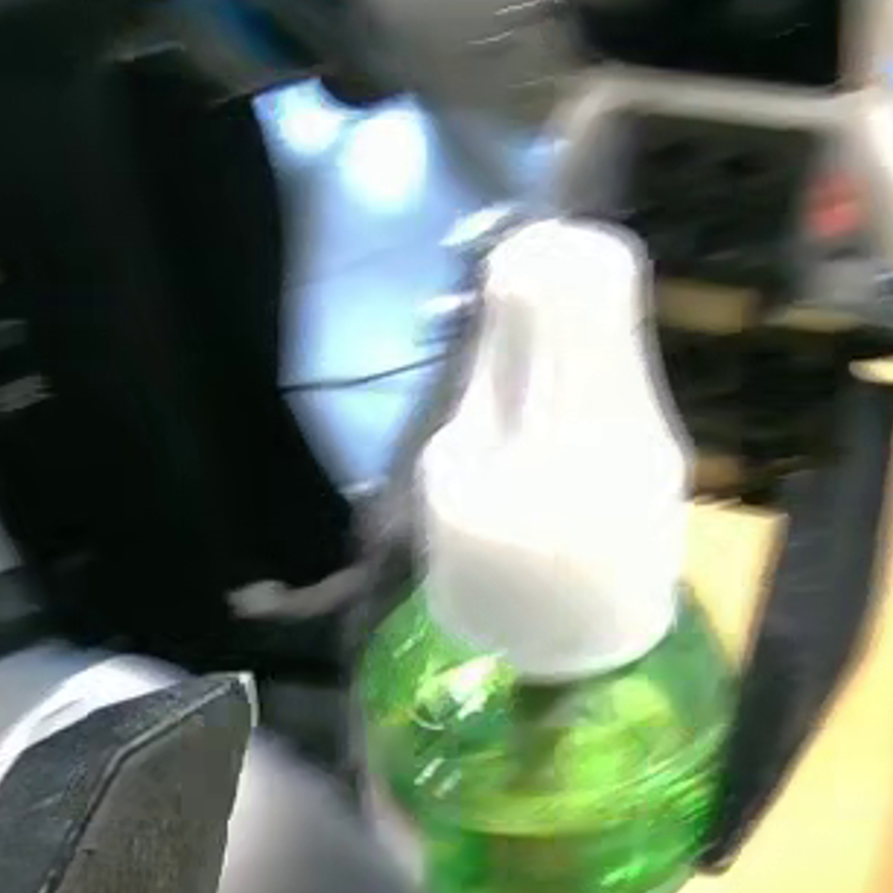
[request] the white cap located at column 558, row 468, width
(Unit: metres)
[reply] 0.025 m
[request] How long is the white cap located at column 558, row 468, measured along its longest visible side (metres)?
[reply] 0.044 m
